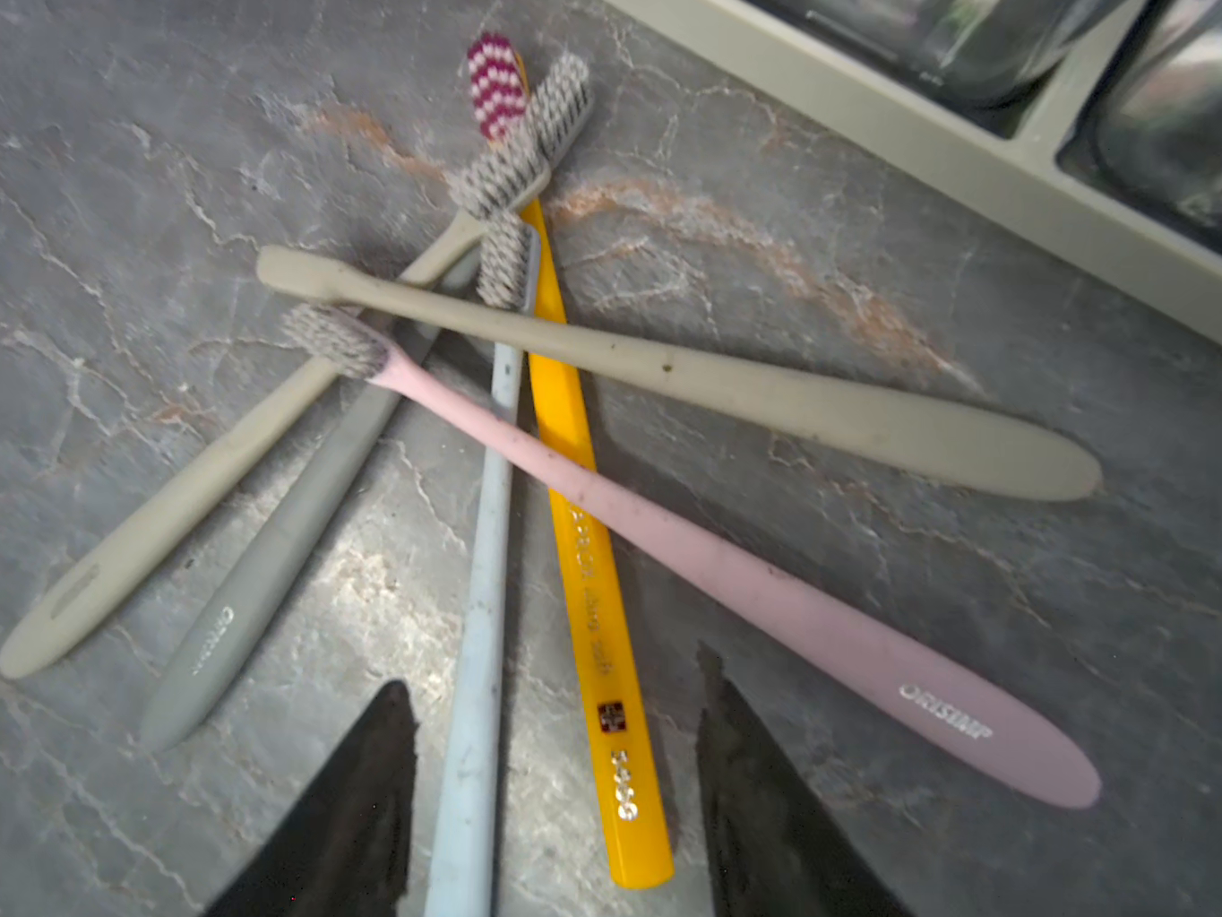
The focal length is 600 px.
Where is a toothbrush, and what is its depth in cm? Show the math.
Pixel: (925, 689)
Edges: (289, 315), (1098, 794)
Apparent span = sqrt((1098 - 289)^2 + (794 - 315)^2) = 940 px
True span ≈ 19.5 cm
Distance = focal length * true span / apparent span = 600 * 19.5 / 940 = 12.4 cm
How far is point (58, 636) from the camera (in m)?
0.152
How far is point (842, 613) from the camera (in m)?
0.123
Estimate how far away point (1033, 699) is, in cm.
12.5
